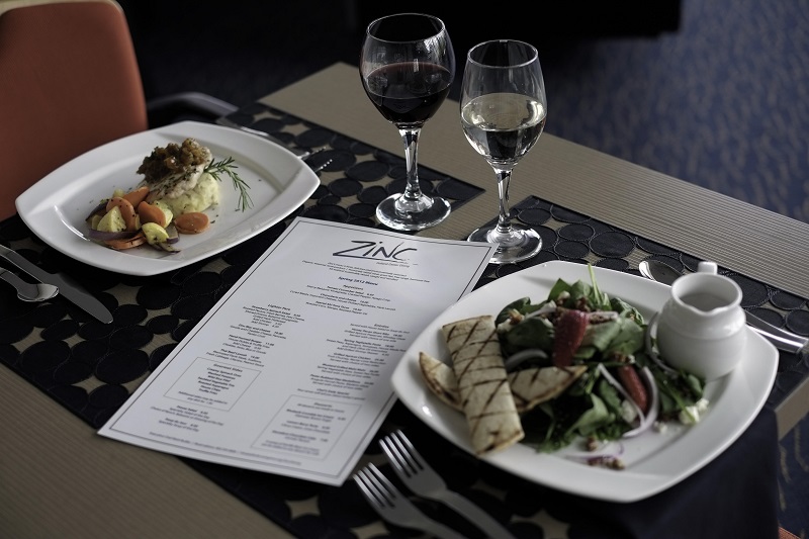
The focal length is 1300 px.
Determine the length of the white salad plate seen at column 638, row 452. A rough figure will do. ~25 cm.
For a 10 cm opening, is the white wine glass seen at column 505, row 128 narrow enough? Return a boolean. True
how big is the white wine glass seen at column 505, row 128 lengthwise
A rough figure will do. ~19 cm.
